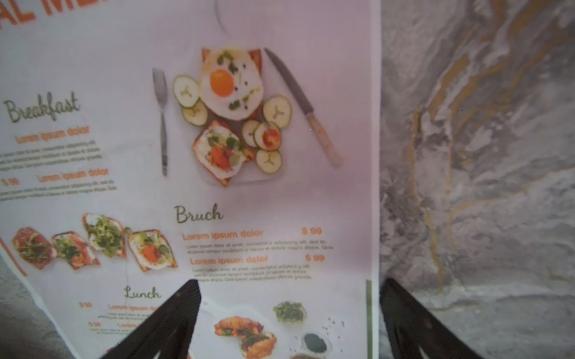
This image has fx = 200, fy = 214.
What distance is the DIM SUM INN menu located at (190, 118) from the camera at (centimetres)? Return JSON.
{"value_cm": 8.1}
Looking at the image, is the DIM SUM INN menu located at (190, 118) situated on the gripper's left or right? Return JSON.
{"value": "left"}
